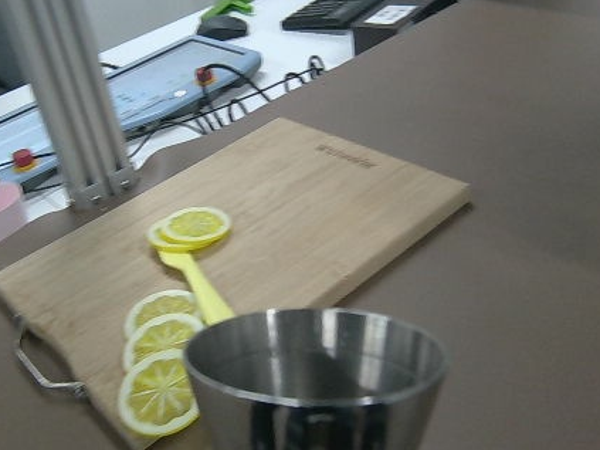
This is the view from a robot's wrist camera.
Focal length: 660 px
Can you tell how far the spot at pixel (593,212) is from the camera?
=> ~0.525 m
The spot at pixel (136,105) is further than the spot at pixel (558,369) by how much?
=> ~0.612 m
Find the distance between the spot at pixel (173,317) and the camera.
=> ~0.453 m
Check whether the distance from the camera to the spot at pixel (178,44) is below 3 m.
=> yes
